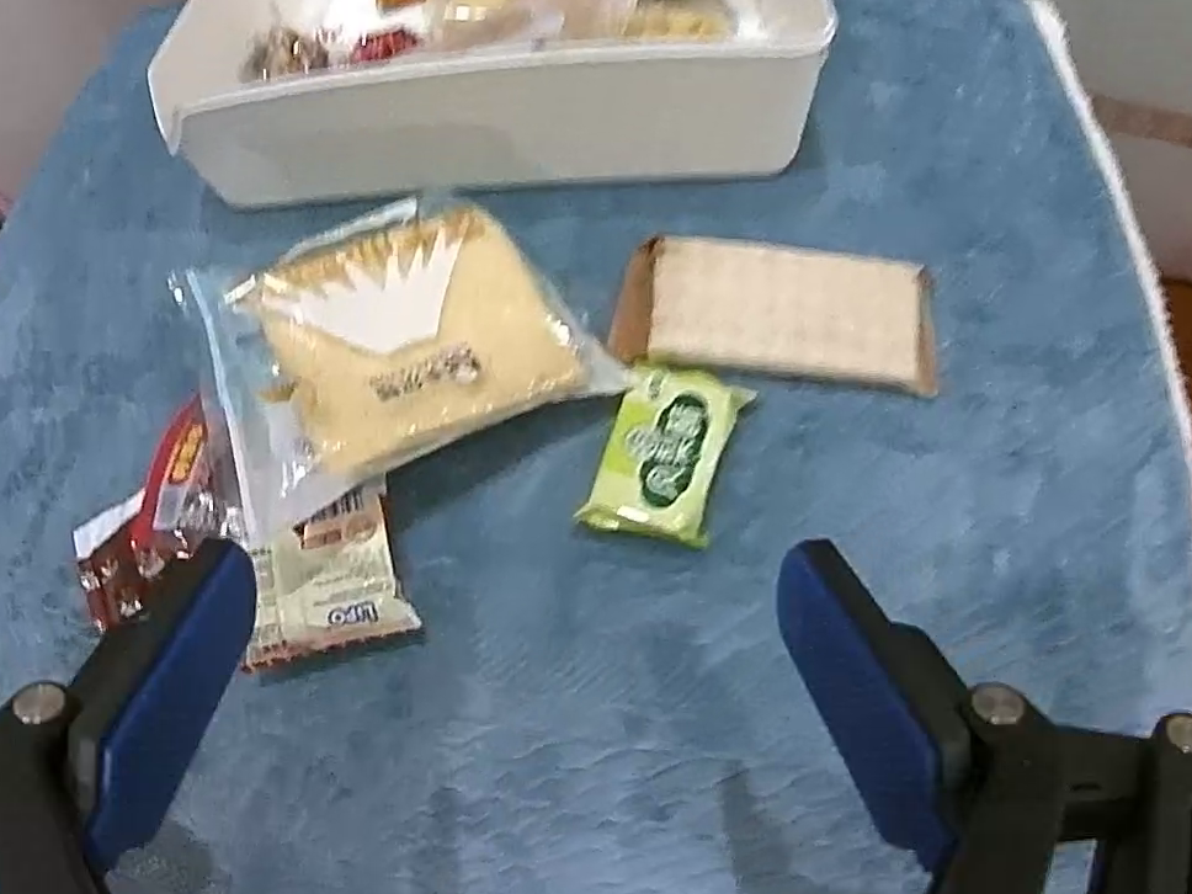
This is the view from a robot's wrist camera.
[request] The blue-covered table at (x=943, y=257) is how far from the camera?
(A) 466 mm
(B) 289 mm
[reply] (B)
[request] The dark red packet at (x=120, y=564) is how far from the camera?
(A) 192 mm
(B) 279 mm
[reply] (B)
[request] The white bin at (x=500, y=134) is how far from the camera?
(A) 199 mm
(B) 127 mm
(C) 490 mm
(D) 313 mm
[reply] (D)
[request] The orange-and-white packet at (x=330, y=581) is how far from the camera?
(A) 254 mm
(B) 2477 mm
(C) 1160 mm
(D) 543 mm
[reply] (A)
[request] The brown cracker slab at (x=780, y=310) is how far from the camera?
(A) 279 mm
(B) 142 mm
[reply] (A)
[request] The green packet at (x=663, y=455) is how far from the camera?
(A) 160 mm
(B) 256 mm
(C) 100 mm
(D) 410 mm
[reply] (B)
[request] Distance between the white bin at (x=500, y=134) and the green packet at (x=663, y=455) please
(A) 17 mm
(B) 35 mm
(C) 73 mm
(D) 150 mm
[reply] (D)
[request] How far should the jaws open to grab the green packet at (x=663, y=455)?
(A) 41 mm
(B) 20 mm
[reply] (A)
